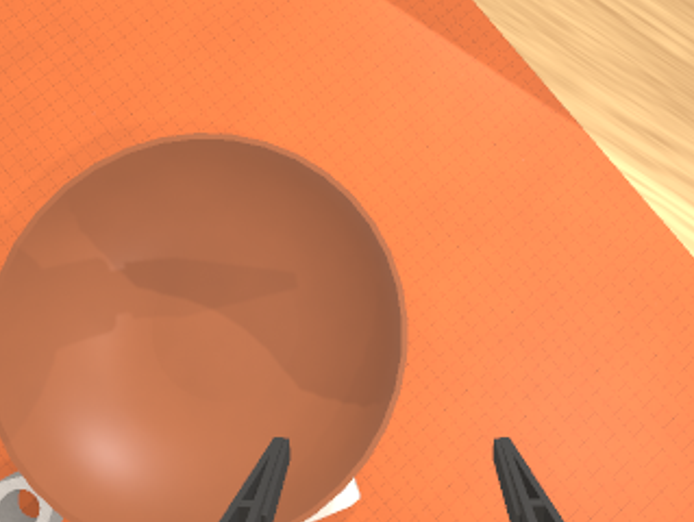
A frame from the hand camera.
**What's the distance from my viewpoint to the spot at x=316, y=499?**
264 mm

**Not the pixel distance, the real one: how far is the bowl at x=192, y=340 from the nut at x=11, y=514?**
124 mm

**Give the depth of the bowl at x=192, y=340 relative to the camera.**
312 mm

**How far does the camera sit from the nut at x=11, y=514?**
308 mm

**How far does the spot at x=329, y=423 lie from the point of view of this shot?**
292 mm

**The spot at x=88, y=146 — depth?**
323 mm

